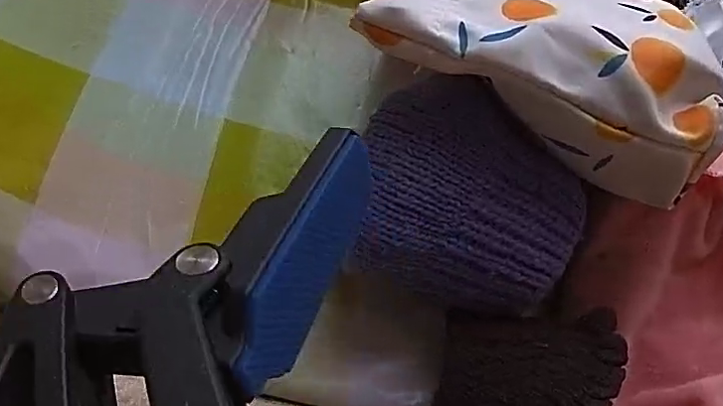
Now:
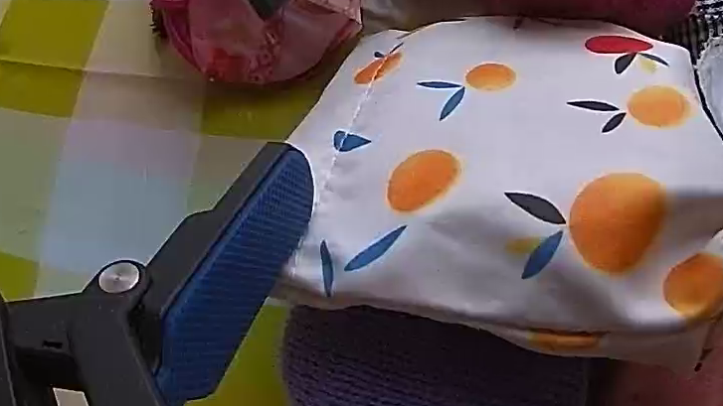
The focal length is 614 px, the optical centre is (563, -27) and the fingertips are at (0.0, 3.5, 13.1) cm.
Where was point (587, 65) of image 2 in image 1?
out of view
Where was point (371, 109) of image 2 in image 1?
out of view
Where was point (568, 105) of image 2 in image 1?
[619, 5]
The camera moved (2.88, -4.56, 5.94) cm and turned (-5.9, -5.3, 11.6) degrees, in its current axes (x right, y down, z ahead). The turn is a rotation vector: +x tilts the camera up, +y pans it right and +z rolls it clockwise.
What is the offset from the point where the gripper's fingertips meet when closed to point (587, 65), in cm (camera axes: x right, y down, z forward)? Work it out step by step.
In image 1: out of view, so can't triangulate
Depth ~ 15.1 cm
Right of the camera = (x - centre x) * depth / focal length = (587 - 563) * 15.1 / 614 = 0.6 cm
Down from the camera = (y - centre y) * depth / focal length = (65 - (-27)) * 15.1 / 614 = 2.3 cm
From the fingertips = (right, down, depth) - fingertips = (0.6, 2.3, 15.1) - (0.0, 3.5, 13.1) = (0.6, -1.2, 2.0) cm
If I closed now, would that point be between the fingertips? no
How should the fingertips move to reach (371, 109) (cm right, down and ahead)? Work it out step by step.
In image 1: out of view, so can't triangulate
Depth ~ 13.9 cm
Right of the camera ~ -4.6 cm
Down from the camera ~ 3.3 cm
From the fingertips = (right, down, depth) - fingertips = (-4.6, 3.3, 13.9) - (0.0, 3.5, 13.1) = (-4.6, -0.2, 0.8) cm
If I closed now, would that point be between the fingertips? maybe
